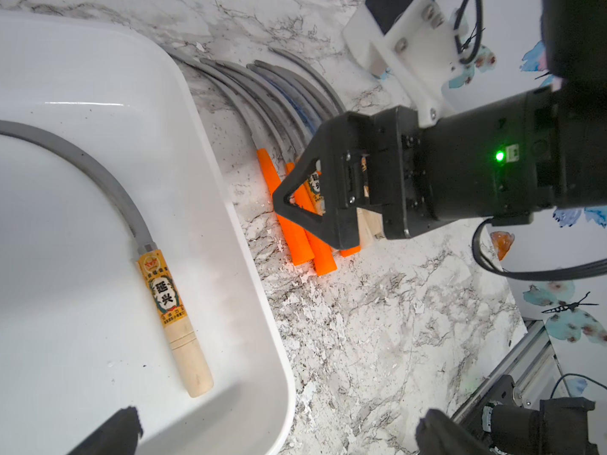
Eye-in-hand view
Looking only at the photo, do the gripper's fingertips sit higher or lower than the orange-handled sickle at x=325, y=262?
lower
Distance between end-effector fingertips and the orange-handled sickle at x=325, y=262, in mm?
274
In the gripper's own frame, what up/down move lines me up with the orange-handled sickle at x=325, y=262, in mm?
down 78
